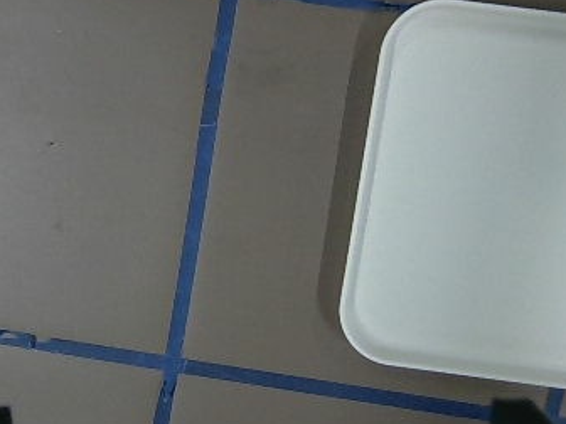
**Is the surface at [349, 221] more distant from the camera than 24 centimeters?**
Yes.

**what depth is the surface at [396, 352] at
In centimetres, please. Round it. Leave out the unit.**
50

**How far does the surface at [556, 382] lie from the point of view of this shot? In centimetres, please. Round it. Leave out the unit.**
51

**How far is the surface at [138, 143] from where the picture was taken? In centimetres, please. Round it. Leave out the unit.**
46

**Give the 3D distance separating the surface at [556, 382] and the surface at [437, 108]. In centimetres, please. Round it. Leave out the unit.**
18

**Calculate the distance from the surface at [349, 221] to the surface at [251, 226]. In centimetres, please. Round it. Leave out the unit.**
6

